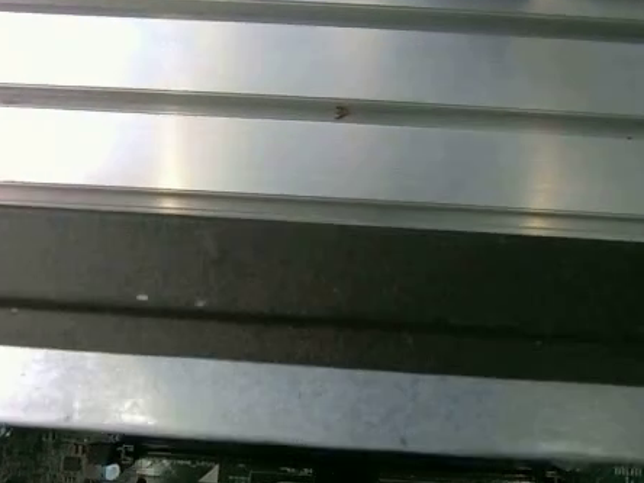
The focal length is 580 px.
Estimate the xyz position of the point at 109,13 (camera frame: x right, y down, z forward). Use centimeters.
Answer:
(-8.7, -9.3, 23.6)

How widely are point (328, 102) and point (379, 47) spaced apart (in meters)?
0.03

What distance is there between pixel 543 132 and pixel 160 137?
0.503 ft

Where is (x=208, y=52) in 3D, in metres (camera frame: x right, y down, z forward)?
(-0.046, -0.076, 0.233)

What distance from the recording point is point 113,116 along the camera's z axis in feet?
0.75

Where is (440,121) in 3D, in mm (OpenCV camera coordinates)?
(48, -48, 236)

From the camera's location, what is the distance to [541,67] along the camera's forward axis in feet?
0.77

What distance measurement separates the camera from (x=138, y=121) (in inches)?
9.05

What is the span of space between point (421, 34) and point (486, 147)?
0.05m

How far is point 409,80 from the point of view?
0.769ft

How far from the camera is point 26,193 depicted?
224 mm

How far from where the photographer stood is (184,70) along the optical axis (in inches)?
9.13

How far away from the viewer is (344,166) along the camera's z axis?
23.1cm

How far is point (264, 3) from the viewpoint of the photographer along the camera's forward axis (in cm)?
23.6

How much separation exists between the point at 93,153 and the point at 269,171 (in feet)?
0.23

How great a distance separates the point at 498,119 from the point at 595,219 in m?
0.06

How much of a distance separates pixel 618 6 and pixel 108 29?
0.21m

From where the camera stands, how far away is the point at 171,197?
0.23 metres
